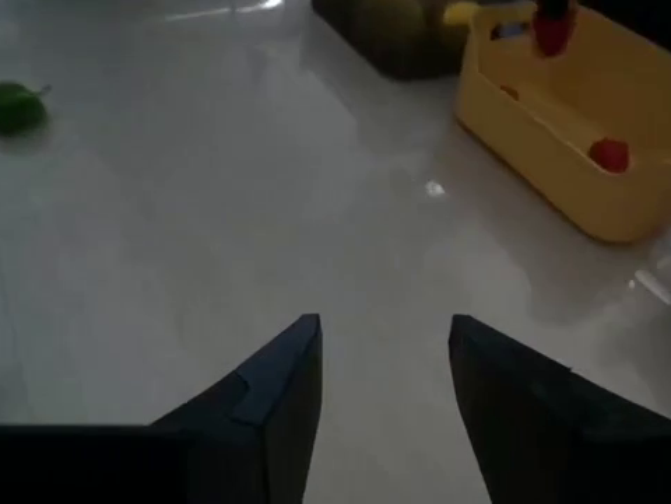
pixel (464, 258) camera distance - 28 centimeters.
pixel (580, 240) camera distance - 31 centimeters.
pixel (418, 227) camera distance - 29 centimeters.
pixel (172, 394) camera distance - 20 centimeters.
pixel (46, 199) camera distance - 26 centimeters.
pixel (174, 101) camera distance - 34 centimeters.
